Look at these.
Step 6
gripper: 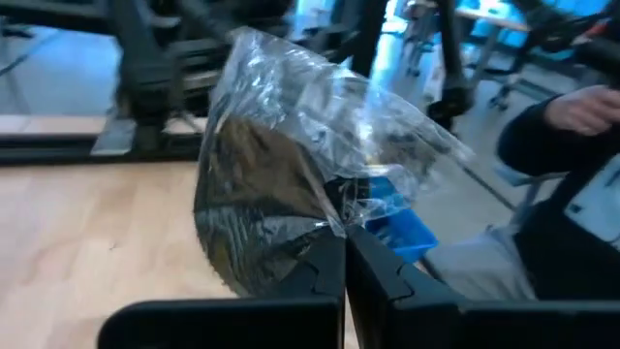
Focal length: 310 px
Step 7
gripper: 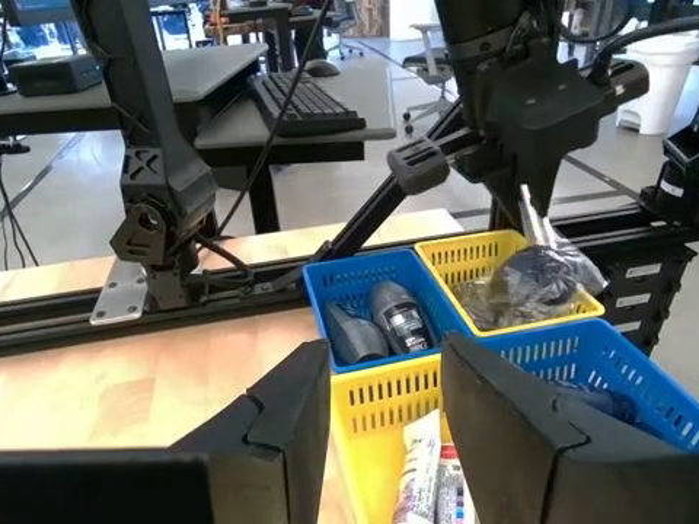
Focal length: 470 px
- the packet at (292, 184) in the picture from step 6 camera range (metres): 0.11
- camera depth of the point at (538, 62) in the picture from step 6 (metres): 3.37
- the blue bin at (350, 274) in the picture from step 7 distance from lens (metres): 0.47
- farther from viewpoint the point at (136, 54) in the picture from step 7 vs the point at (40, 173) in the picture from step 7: point at (40, 173) in the picture from step 7
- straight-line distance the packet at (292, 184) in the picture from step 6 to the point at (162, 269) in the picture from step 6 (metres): 0.32
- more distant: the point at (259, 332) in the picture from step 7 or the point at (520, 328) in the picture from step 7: point at (259, 332) in the picture from step 7
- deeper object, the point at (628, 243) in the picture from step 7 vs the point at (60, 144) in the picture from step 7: point at (60, 144) in the picture from step 7
